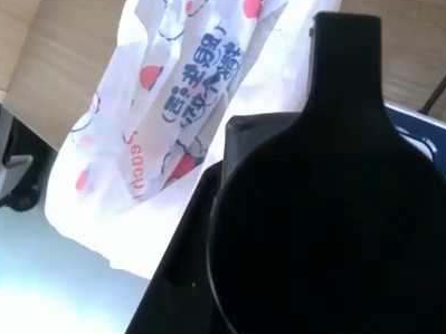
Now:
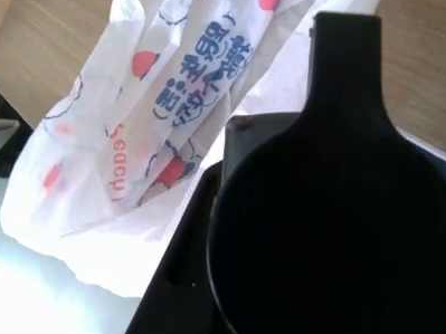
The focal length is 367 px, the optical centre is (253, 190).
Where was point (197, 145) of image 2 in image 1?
[203, 141]
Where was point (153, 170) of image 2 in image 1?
[168, 167]
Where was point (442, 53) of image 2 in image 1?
[401, 33]
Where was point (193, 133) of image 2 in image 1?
[199, 131]
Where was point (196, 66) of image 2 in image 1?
[195, 73]
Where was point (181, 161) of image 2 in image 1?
[191, 156]
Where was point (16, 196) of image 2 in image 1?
[56, 197]
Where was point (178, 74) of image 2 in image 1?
[181, 82]
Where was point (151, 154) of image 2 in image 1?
[164, 153]
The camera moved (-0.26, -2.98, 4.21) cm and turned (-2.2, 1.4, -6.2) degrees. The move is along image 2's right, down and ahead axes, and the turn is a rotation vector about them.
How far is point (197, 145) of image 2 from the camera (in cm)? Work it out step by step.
Same point in image 1: (203, 141)
Lens distortion: small
Corrected for the turn = (203, 141) rotated by (2.2, -1.4, 6.2) degrees = (200, 121)
Shift in y = 121 - 145 = -24 px
Pixels from centre = 121 - 190 = -69 px
Depth = (focal length · move down - pixels from centre · move ahead) / shift = (367 · (-2.98) - (-69) · 4.21) / (-24) = (-1093.66 - (-290.49)) / (-24) = -803.17 / (-24) = 33.5 cm
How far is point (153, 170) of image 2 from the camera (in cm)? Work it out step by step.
Same point in image 1: (168, 167)
Lens distortion: small
Corrected for the turn = (168, 167) rotated by (2.2, -1.4, 6.2) degrees = (162, 143)
Shift in y = 143 - 170 = -27 px
Pixels from centre = 143 - 190 = -47 px
Depth = (focal length · move down - pixels from centre · move ahead) / shift = (367 · (-2.98) - (-47) · 4.21) / (-27) = (-1093.66 - (-197.87)) / (-27) = -895.79 / (-27) = 33.2 cm
